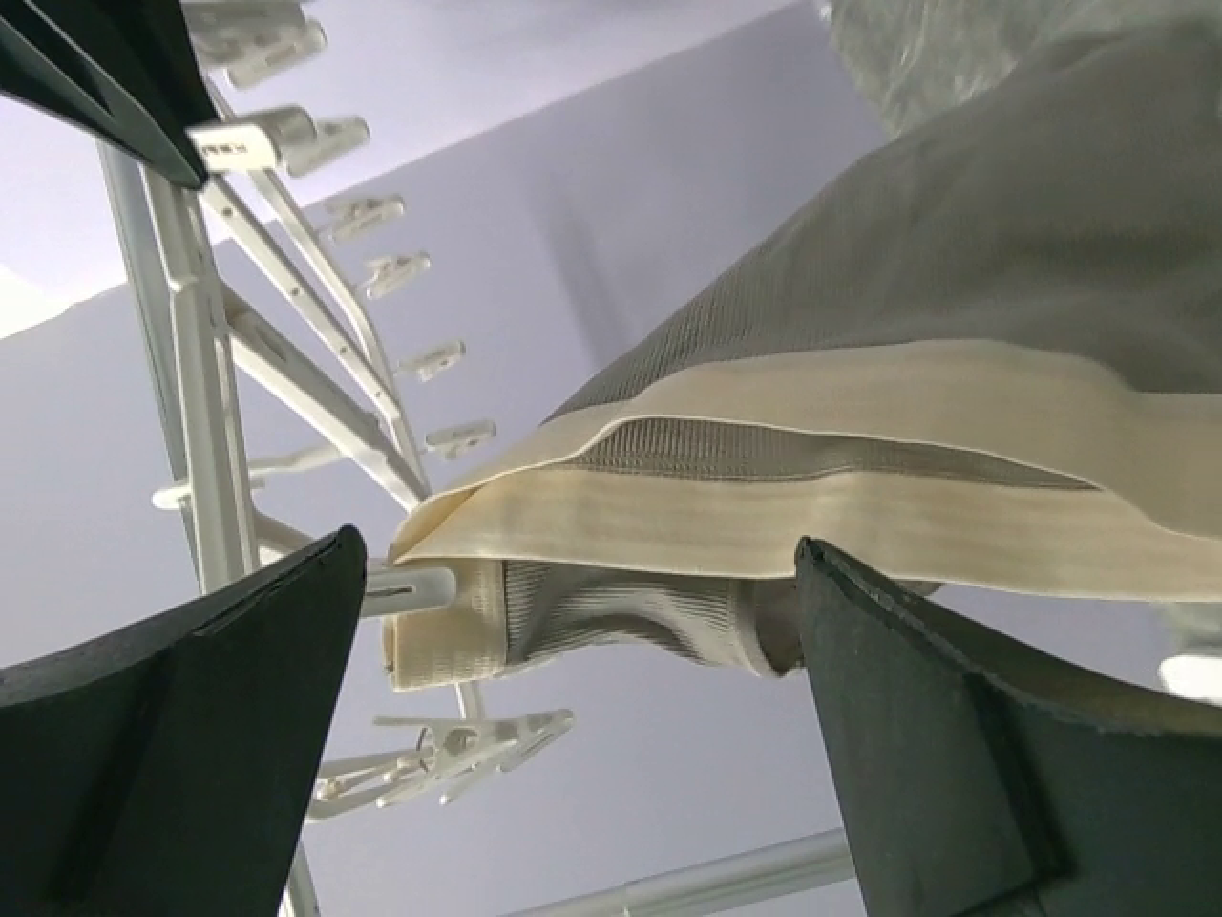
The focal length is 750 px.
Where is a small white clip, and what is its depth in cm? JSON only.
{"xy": [430, 363], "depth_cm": 63.2}
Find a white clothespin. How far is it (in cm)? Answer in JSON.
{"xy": [455, 753], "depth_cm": 27.3}
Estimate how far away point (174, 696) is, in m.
0.085
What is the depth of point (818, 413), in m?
0.176
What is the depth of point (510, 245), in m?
0.760
